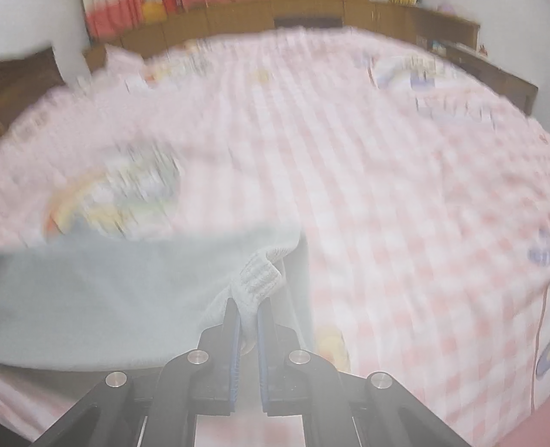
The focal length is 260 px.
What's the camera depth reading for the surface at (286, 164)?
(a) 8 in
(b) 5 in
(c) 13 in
c
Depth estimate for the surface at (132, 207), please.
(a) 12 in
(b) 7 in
a
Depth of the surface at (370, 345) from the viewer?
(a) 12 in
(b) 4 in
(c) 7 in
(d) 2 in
c
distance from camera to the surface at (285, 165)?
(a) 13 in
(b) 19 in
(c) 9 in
a
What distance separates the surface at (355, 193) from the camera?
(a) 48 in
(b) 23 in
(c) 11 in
c
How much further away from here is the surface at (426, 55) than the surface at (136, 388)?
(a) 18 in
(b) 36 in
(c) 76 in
a
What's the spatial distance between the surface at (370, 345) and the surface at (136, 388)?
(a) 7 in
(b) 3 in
a
